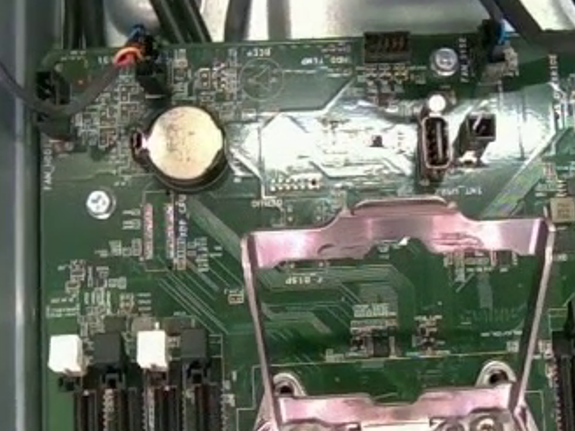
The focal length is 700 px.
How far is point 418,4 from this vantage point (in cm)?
21.4

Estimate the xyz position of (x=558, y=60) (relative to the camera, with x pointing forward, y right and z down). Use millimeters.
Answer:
(194, 76, -44)

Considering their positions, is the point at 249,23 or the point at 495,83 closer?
the point at 495,83

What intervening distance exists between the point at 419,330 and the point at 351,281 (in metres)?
0.02

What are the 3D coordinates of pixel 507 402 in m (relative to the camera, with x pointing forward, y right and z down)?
(0.162, 0.054, 0.045)

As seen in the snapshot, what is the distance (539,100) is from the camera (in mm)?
191

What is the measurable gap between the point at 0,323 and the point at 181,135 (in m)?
0.06

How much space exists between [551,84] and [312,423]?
11.3 cm

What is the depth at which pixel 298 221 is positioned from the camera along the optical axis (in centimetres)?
18.8

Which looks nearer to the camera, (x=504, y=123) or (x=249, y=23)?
(x=504, y=123)

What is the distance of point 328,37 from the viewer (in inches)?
8.44

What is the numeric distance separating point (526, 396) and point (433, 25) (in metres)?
0.11

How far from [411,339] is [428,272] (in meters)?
0.02

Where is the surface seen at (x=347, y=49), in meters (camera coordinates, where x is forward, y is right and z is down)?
(0.198, 0.017, -0.046)

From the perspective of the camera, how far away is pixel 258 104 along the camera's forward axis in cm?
19.7

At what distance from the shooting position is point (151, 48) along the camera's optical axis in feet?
0.61

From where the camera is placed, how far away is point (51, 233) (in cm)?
19.3

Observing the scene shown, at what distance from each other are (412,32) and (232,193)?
7.5cm

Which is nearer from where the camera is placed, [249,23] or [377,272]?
[377,272]

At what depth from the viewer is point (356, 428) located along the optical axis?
169mm

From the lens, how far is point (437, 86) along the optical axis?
0.637 feet
